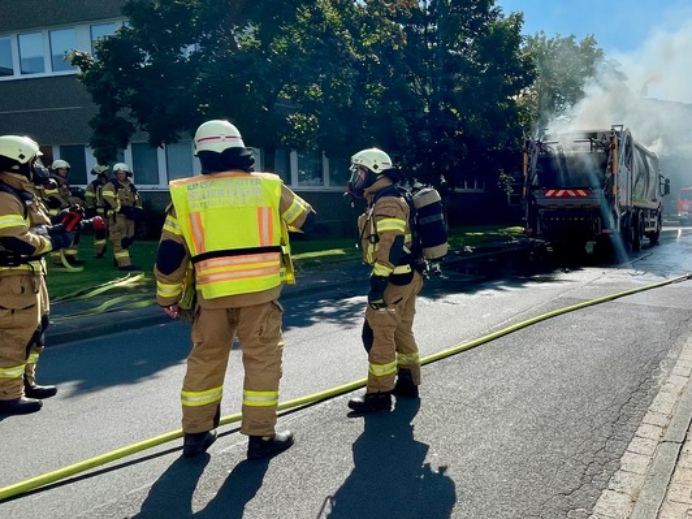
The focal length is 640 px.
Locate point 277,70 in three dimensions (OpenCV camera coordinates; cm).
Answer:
(-142, -396, 1349)

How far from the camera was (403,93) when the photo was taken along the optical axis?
1846 centimetres

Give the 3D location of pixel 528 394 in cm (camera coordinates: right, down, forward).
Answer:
(143, 106, 493)

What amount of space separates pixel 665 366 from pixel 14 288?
17.9ft

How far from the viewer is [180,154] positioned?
21490 millimetres

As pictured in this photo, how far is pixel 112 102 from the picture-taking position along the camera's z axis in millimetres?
14101

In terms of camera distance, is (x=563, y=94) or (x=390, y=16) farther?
(x=563, y=94)

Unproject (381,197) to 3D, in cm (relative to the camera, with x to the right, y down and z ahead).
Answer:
(26, -45, 456)

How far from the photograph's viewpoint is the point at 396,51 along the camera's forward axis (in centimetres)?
1919

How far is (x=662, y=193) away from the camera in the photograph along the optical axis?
23.7 meters

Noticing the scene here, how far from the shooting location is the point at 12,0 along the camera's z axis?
22.6 meters

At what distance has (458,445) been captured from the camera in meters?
3.97

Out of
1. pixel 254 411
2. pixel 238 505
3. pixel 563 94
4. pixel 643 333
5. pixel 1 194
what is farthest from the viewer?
pixel 563 94

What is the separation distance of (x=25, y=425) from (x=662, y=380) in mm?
4951

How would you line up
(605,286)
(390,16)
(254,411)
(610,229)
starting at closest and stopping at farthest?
(254,411)
(605,286)
(610,229)
(390,16)

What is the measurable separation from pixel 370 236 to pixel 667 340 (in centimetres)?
397

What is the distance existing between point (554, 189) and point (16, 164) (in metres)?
13.7

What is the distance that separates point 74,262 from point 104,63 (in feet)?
13.8

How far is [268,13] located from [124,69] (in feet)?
10.7

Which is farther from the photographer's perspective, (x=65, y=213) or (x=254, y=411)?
(x=65, y=213)

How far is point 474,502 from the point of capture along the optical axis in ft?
10.6

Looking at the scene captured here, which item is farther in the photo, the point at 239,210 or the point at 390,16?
the point at 390,16

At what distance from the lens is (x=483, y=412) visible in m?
4.54
